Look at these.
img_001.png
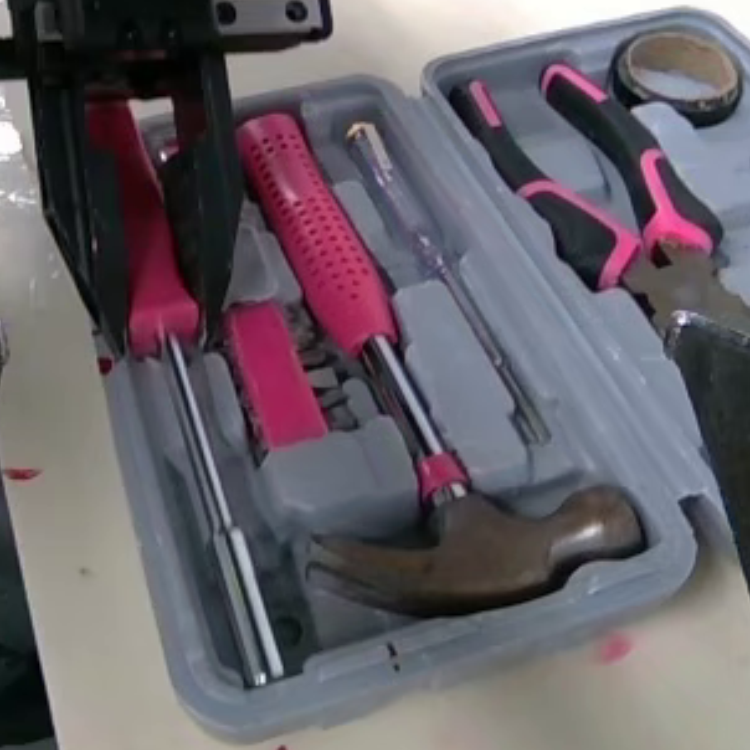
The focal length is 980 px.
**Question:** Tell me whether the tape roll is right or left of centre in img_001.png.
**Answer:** Right.

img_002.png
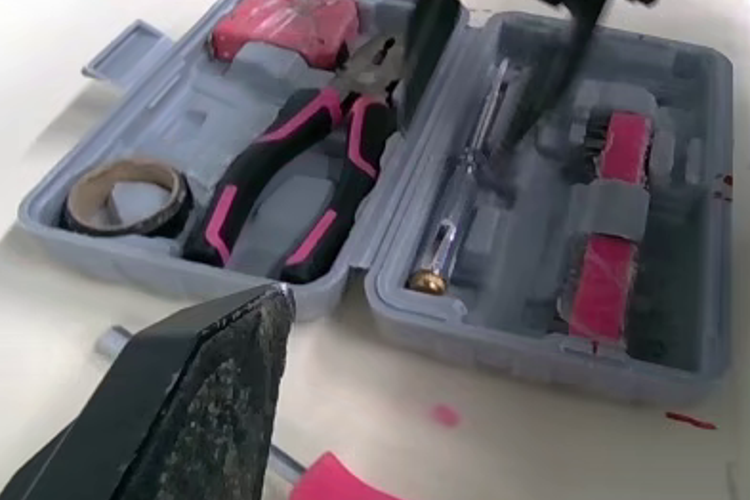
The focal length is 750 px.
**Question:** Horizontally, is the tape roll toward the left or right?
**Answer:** Left.

